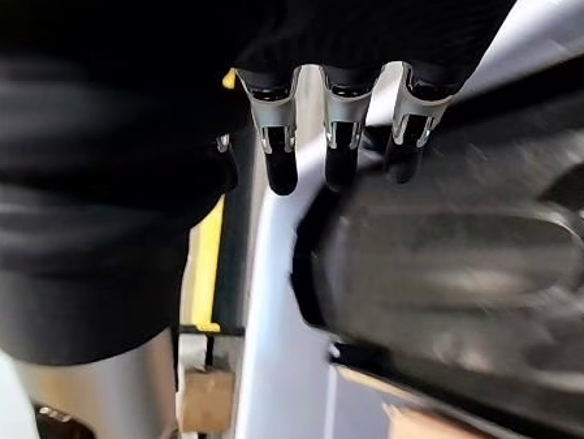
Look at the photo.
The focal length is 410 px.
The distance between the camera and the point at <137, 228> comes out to 5.7 cm.
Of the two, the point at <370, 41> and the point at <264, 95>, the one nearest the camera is the point at <370, 41>.
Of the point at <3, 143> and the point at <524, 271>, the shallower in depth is the point at <3, 143>.
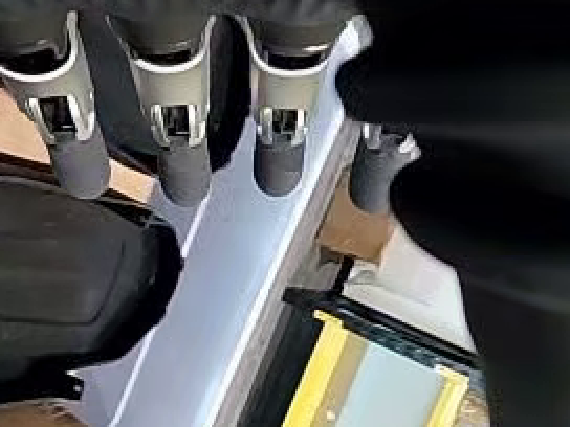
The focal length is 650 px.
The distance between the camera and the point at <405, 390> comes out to 126.1 cm.
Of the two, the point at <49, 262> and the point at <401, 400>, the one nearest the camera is the point at <49, 262>.
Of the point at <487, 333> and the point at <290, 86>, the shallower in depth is the point at <487, 333>.
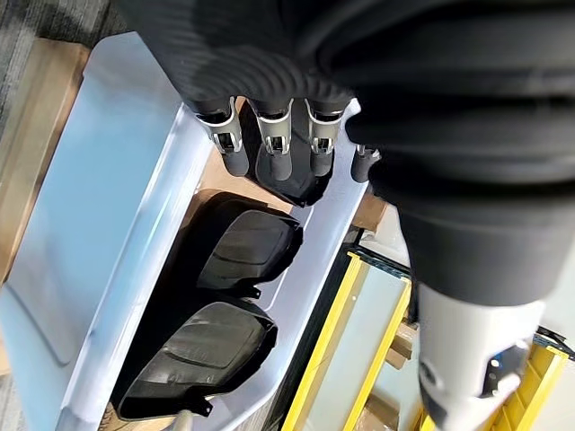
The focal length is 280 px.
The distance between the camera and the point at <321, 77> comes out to 7.7 cm.
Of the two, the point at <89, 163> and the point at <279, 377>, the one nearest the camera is the point at <89, 163>.
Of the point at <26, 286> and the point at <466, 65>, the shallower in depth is the point at <466, 65>.
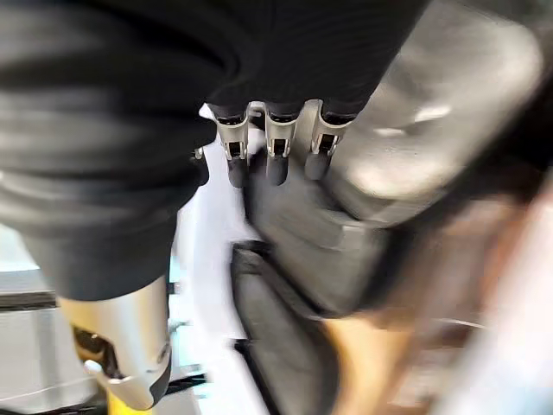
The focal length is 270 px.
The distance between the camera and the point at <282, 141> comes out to 14.6 cm.
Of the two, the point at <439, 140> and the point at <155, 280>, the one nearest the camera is the point at <155, 280>.
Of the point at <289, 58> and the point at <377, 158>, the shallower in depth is the point at <289, 58>.
